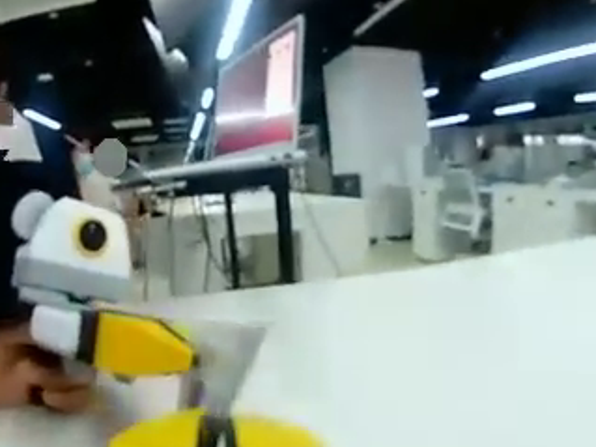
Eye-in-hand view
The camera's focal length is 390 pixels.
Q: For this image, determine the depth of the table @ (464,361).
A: 293 mm
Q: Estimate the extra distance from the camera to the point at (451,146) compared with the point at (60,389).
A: 5316 mm
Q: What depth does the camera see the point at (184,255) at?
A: 1855 mm
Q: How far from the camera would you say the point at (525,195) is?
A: 2457 mm
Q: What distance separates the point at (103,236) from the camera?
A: 242 mm
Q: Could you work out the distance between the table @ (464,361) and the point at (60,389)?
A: 309 mm
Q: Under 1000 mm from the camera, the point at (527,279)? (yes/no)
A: Yes
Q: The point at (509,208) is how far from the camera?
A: 2628 mm
